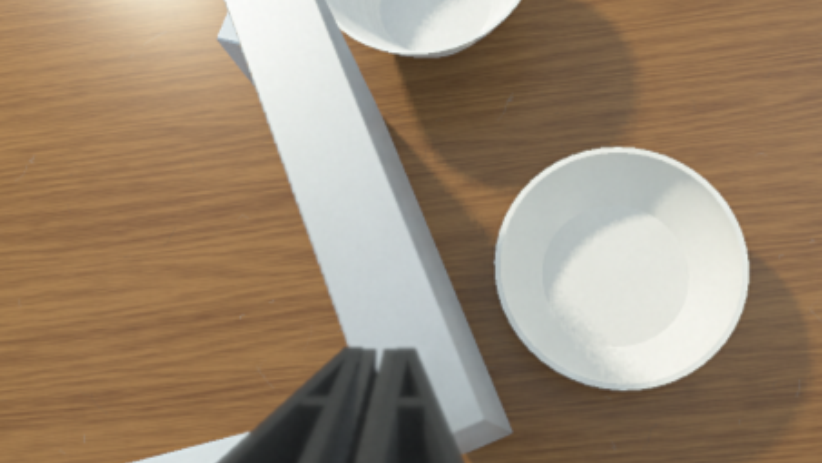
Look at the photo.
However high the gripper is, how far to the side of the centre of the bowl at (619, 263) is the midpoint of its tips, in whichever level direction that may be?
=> 3.2 inches
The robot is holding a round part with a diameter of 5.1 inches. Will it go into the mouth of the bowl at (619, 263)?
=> no
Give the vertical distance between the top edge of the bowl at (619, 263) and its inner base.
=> 0.7 inches
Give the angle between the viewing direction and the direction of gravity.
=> 20°
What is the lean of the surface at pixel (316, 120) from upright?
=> 90°
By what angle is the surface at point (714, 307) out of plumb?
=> 44°
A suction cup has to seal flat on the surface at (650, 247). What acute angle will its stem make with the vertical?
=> 0°
